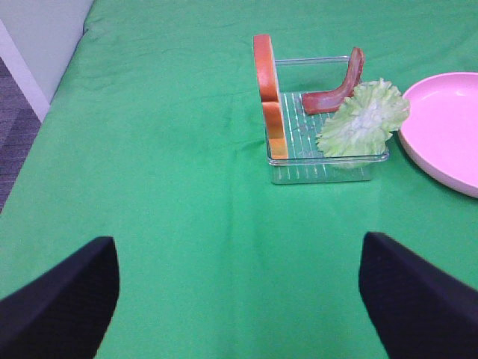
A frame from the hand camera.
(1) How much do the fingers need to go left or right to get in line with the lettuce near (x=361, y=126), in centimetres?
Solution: right: 15.4cm
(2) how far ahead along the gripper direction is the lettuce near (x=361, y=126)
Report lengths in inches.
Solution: 13.0in
